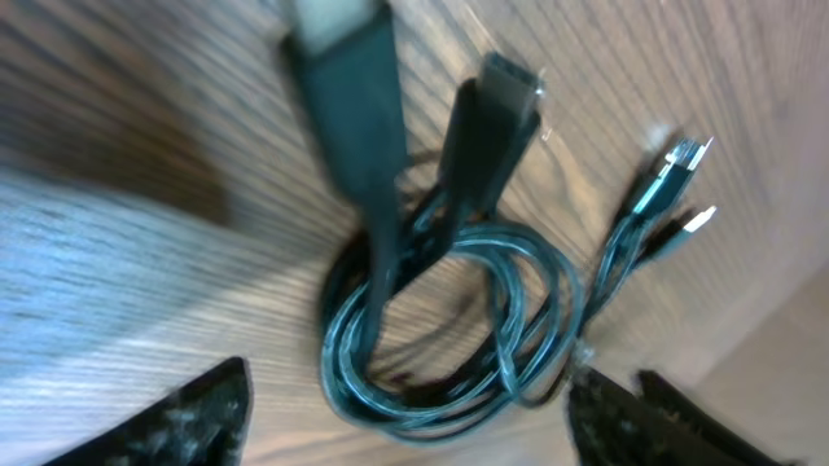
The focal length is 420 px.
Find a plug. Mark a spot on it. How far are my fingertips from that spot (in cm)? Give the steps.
Where the fingertips would meet: pixel (411, 382), depth ≈ 9.5 cm
Plug: pixel (663, 183), depth ≈ 20.9 cm
Forward = object depth - fingertip depth = 20.9 - 9.5 = 11.4 cm
Right of the fingertips ≈ 12.5 cm
Down from the fingertips ≈ -5.9 cm
Distance = √(forward² + right² + down²) = √(11.4² + 12.5² + (-5.9)²) = 17.9 cm
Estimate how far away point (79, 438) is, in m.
0.124
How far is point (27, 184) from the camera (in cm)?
8.1
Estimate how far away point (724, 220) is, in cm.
31.8
